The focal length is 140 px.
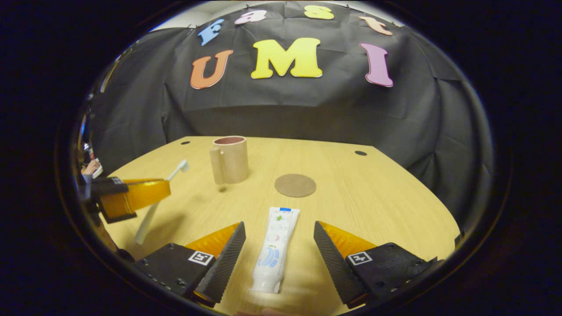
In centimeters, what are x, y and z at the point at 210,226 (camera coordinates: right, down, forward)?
(-11.7, 11.7, 18.0)

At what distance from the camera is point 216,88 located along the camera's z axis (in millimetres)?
636

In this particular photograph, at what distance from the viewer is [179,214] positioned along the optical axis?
0.622 feet

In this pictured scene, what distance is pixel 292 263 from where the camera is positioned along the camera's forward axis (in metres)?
0.133

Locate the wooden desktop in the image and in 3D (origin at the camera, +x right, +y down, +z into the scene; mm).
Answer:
[372, 206], at (179, 100, 226)

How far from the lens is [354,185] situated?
29.9cm

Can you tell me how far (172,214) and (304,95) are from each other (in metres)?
0.691

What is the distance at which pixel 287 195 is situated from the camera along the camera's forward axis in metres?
0.270

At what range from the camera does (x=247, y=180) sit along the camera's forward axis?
321mm

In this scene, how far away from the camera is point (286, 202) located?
9.89 inches

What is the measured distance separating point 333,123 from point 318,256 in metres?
0.622

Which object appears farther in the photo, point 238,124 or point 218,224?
point 238,124

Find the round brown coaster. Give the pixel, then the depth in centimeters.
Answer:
[295,185], 30.2 centimeters

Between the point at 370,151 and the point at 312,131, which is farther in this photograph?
the point at 312,131

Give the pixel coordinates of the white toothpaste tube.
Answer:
[274, 247]

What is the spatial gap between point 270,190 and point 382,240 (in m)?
0.244

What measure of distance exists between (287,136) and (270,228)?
1.875 ft

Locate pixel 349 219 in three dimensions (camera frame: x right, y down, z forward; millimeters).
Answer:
(112, 111, 201)

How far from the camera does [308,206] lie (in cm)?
24.0

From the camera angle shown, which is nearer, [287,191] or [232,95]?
[287,191]
